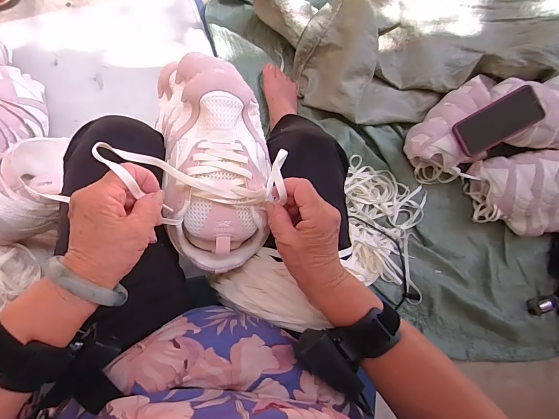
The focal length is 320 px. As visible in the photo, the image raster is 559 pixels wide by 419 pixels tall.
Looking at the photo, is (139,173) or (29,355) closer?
(29,355)

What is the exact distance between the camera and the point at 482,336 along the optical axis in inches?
33.38

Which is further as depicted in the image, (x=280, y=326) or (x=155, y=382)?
(x=280, y=326)

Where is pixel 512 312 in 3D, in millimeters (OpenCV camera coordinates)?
(596, 268, 866)

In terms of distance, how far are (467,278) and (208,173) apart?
798 millimetres

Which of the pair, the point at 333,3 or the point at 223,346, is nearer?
the point at 223,346

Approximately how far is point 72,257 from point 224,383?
0.546ft

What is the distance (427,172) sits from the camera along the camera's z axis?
0.85m

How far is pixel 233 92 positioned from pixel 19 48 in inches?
25.20

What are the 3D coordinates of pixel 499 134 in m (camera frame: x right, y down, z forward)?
(0.458, -0.155, 0.732)

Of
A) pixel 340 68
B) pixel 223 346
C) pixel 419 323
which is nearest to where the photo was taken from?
pixel 223 346

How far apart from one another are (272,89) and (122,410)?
2.259 ft

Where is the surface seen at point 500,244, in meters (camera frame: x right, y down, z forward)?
(0.560, 0.092, 0.870)

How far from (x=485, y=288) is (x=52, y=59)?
117.9 centimetres

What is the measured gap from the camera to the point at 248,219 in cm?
35.2

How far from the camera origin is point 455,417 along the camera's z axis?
0.896ft

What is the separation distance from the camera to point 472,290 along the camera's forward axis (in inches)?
33.78

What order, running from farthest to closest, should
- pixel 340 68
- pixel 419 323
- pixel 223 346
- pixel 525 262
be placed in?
1. pixel 525 262
2. pixel 419 323
3. pixel 340 68
4. pixel 223 346

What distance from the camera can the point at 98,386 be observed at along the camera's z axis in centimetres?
26.5

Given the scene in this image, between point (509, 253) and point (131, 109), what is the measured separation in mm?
1007

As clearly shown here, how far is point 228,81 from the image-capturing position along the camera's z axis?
0.36 meters

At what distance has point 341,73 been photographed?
726 mm

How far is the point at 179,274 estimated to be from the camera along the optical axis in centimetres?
40.2
